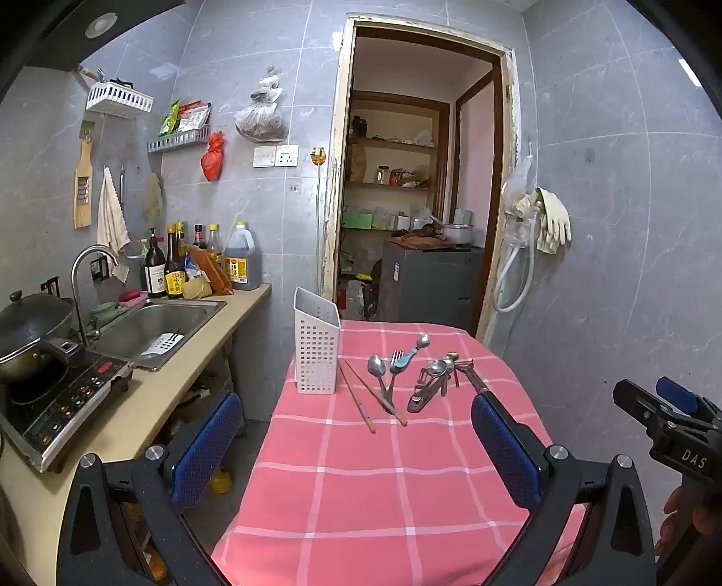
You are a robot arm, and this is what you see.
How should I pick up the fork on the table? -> Grip it by the handle and keep clear of the prongs.
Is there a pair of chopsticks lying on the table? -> Yes, two chopsticks are lying on the cloth.
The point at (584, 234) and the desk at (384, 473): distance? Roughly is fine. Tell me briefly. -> roughly 45 in
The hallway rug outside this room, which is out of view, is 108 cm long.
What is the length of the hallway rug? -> 108 cm
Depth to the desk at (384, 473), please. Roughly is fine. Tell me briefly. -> Looks like 16 in.
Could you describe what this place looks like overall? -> This is a small kitchen with grey tiled walls, a counter holding a sink, a cooktop and bottles, and a table covered with a pink checked cloth. Utensils and a white perforated holder sit on the table, and black gripper jaws with blue pads reach in from the bottom. An open doorway at the back leads to an area with shelves.
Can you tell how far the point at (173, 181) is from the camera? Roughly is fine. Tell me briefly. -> Depth: 50 in.
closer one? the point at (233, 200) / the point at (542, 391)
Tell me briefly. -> The point at (542, 391), I think.
